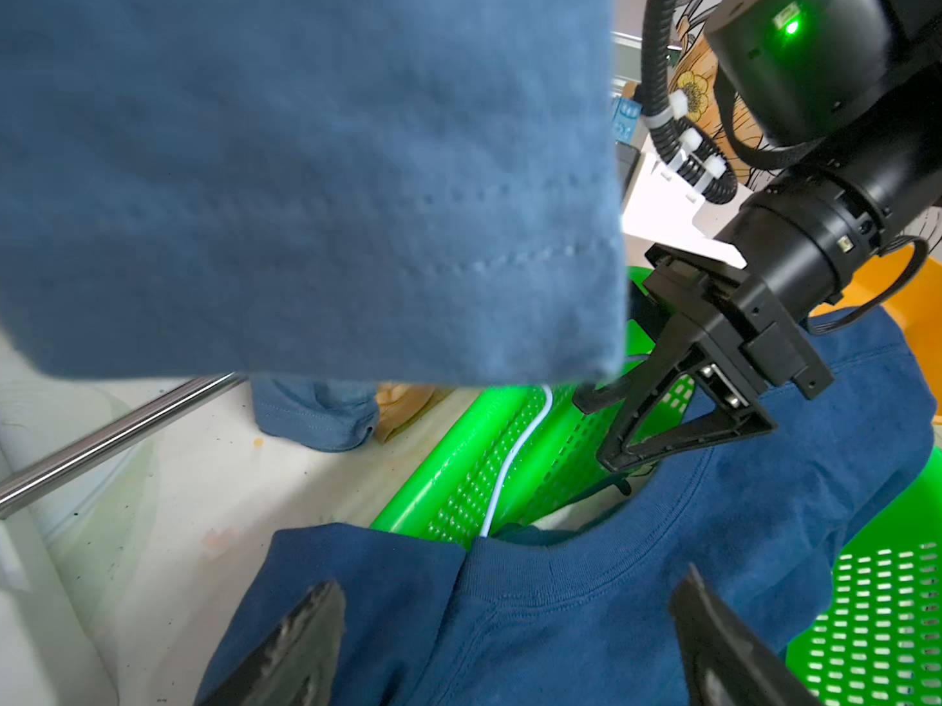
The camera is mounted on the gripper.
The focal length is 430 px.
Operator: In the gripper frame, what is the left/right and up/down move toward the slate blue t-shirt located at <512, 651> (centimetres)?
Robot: 0.1 left / 9.3 down
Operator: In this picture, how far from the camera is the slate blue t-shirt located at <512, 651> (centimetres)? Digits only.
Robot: 17.9
